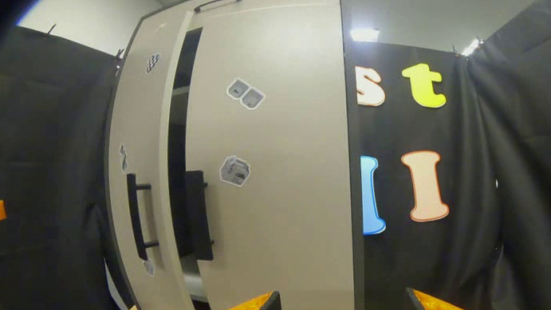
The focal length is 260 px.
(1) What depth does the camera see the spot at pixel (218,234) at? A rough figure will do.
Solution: 34 centimetres.
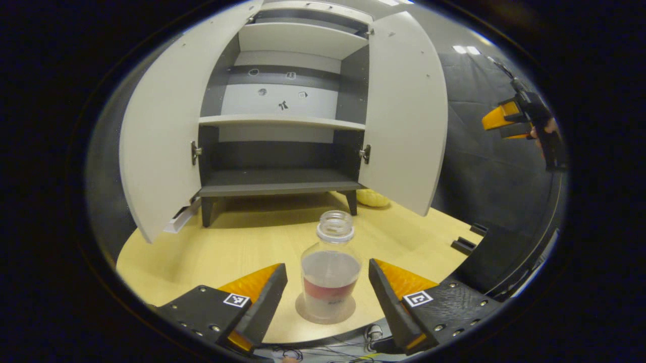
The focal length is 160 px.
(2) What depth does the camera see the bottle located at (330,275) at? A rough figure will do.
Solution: 11 centimetres.
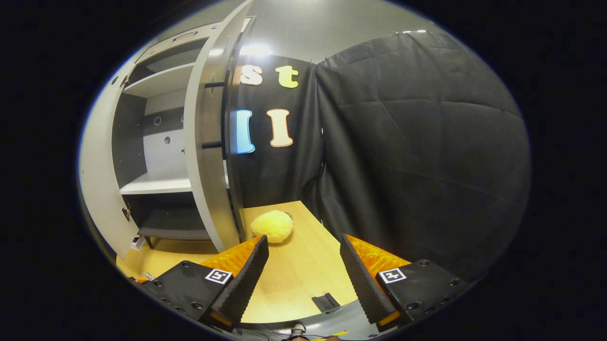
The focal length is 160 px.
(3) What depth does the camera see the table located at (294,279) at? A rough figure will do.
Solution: 41 centimetres.
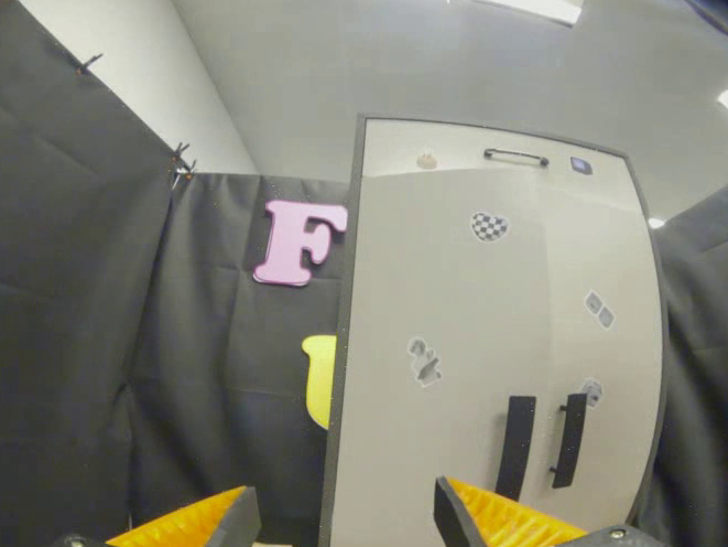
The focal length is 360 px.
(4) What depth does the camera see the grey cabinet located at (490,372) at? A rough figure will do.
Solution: 41 centimetres.
